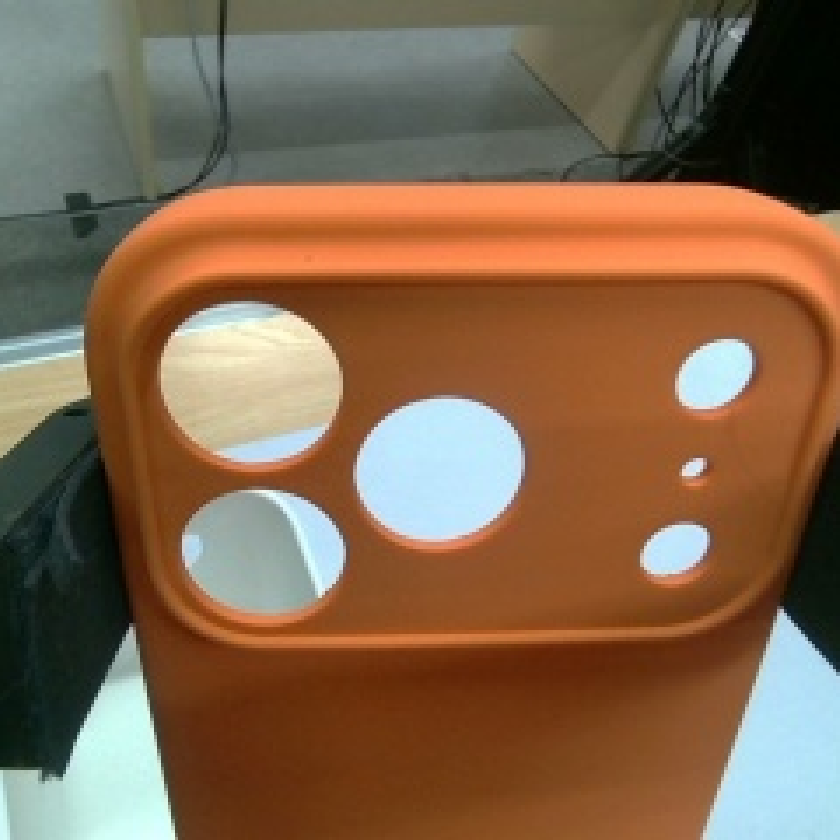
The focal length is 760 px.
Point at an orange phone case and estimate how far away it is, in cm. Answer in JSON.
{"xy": [502, 691], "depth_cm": 9.2}
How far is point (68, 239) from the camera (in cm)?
146.9
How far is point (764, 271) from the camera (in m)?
0.071
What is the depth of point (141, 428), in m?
0.077
